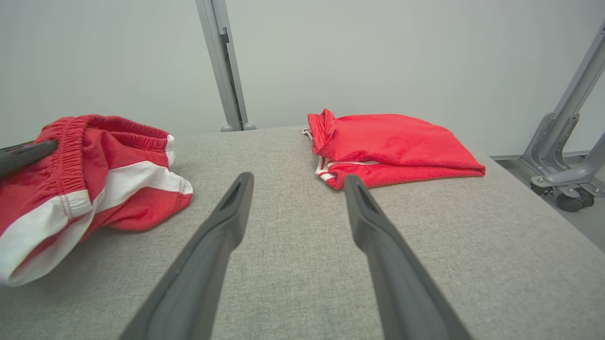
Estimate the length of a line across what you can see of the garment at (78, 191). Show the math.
Real size ~ 9.7 cm
Edges: (48, 124), (95, 230)
Size in pixels = sqrt((95 - 48)**2 + (230 - 124)**2) = 116 px
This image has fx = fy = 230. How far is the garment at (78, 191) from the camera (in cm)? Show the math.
Depth = focal length * real size / size in pixels = 230 * 9.7 / 116 = 19.2 cm
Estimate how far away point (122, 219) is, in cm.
21.1
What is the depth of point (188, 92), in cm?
63.5
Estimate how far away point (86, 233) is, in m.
0.181
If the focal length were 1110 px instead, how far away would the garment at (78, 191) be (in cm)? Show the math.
Depth = focal length * real size / size in pixels = 1110 * 9.7 / 116 = 92.8 cm
